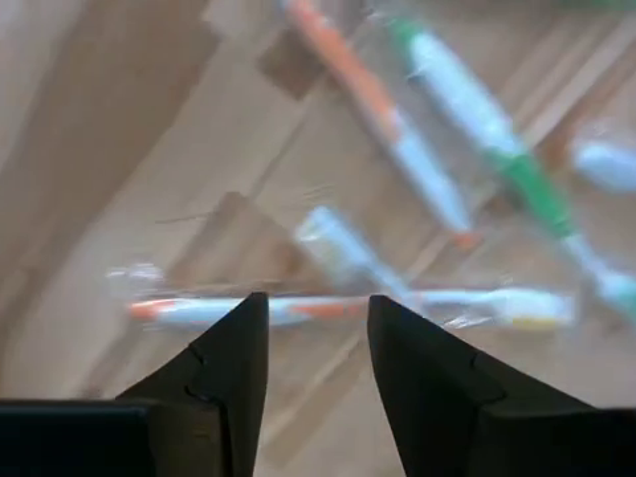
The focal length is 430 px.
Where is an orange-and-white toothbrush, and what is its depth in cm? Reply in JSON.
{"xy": [394, 127], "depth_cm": 17.0}
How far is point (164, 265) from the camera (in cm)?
17.0
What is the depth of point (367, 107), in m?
0.166
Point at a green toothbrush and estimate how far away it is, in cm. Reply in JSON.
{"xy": [455, 88], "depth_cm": 17.0}
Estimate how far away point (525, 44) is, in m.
0.170
